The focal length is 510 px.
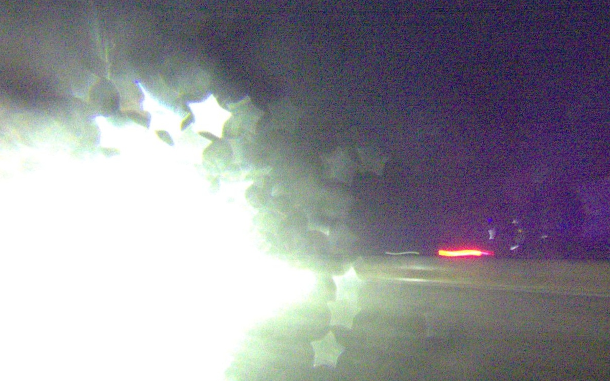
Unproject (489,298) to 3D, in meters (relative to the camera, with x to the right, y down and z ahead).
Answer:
(4.20, 2.39, 11.09)

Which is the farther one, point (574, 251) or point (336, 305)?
point (574, 251)

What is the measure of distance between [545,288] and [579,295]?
217cm

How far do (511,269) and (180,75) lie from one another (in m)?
14.4

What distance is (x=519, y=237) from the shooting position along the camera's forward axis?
6387 cm

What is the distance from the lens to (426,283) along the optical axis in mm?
15367

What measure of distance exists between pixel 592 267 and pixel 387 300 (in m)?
5.67

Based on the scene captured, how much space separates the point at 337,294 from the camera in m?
13.3

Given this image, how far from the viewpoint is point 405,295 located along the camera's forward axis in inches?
486

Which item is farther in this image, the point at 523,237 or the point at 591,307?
the point at 523,237

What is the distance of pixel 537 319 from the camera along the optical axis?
8300 mm

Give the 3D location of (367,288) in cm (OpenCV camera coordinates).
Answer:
(185, 280, 1479)

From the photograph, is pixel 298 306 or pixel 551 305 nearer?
pixel 551 305

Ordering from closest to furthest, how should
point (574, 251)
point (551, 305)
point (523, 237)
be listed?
point (551, 305), point (574, 251), point (523, 237)

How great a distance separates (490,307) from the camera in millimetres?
9785

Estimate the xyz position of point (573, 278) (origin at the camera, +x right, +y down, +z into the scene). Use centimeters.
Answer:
(707, 223, 1261)

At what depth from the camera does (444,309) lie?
9.74 metres

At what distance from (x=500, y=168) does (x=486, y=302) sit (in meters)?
61.8

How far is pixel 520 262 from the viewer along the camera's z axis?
13.8 meters

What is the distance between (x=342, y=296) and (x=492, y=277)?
4.90 meters

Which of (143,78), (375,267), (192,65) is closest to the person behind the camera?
(192,65)

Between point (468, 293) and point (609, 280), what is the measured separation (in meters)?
3.55

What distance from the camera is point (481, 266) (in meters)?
14.7
